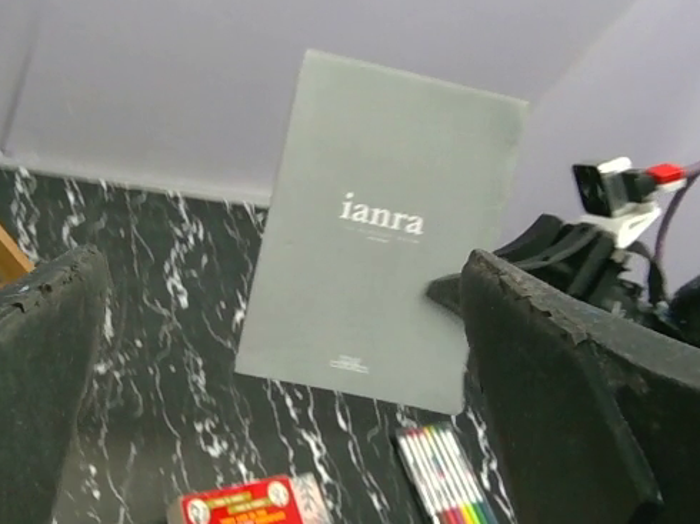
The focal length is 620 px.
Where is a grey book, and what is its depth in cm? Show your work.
Position in the image: (402, 139)
Endpoints: (347, 391), (416, 74)
Span in pixels = √((416 - 347)² + (391 - 74)²) = 324 px
Physical span ≈ 22.0 cm
Distance from the camera = focal length × physical span / span in pixels = 620 × 22.0 / 324 = 42.1 cm
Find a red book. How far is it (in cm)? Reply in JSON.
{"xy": [279, 499], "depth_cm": 61.9}
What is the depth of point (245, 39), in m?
0.806
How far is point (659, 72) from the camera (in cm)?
88.9
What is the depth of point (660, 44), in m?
0.892
